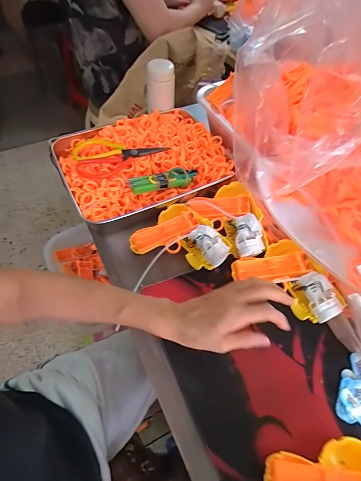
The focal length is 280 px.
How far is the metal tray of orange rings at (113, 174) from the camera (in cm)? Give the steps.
Endpoints: (68, 189), (219, 137)
True size ~ 30.8 cm
Size in the image = sqrt((219 - 68)**2 + (189 - 137)**2) = 160 px
Distance from the camera = focal length * true size / size in the image = 280 * 30.8 / 160 = 53.9 cm
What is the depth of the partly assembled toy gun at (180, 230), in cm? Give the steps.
Endpoints: (132, 234), (226, 258)
True size ~ 15.9 cm
Size in the image = sqrt((226 - 132)**2 + (258 - 234)**2) = 97 px
Distance from the camera = focal length * true size / size in the image = 280 * 15.9 / 97 = 45.9 cm
